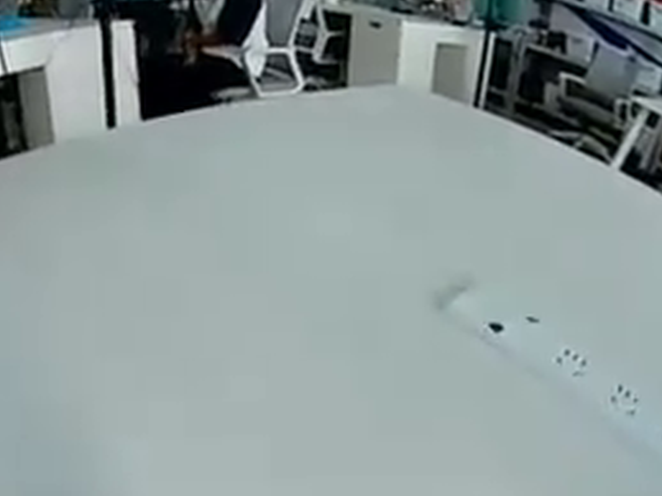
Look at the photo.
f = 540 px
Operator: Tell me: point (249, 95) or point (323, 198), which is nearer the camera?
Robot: point (323, 198)
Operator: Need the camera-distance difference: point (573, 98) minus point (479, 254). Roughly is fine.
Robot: 3752 millimeters
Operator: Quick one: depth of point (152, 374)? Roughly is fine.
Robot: 254 millimeters
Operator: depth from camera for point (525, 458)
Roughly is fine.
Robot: 243 millimeters
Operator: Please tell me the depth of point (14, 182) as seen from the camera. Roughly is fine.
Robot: 449 millimeters
